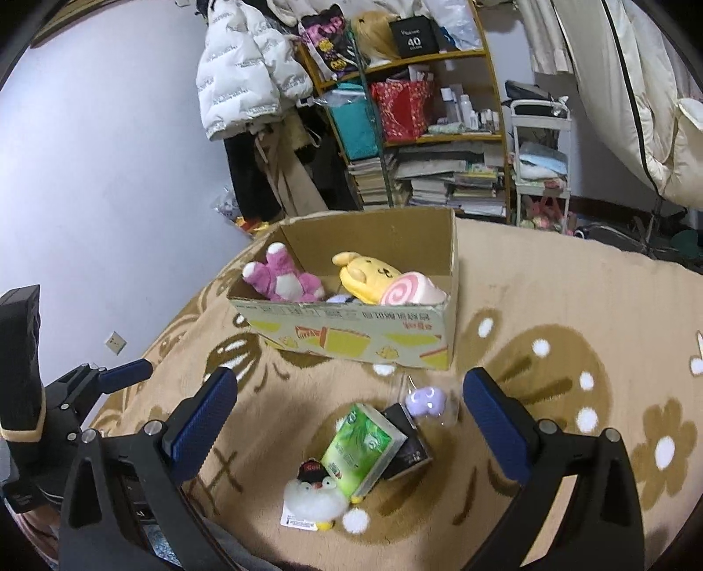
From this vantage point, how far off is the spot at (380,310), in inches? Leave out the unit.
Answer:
8.6
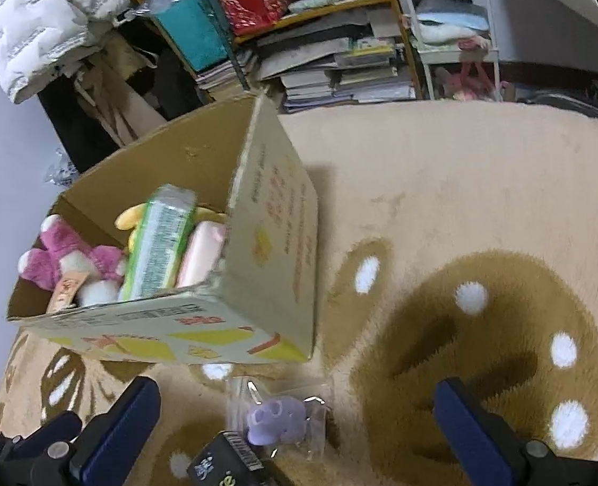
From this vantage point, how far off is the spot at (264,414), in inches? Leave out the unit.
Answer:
6.9
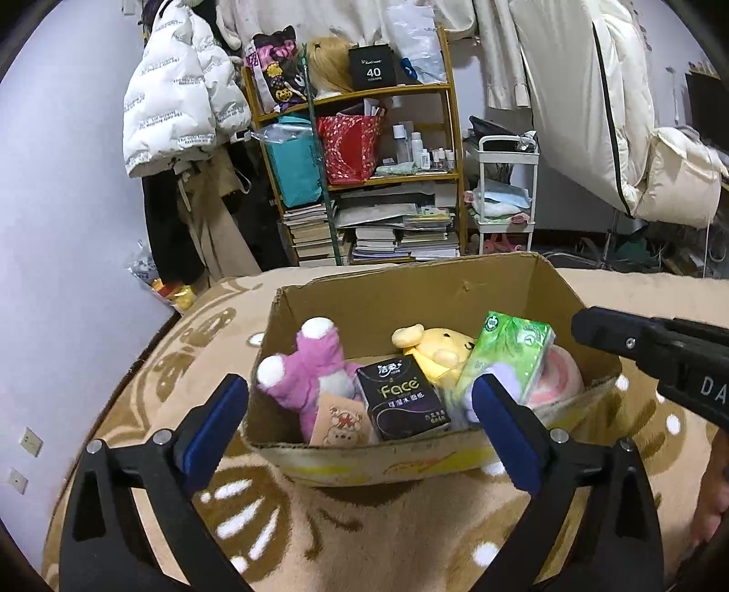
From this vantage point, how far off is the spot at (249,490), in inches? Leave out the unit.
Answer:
7.7
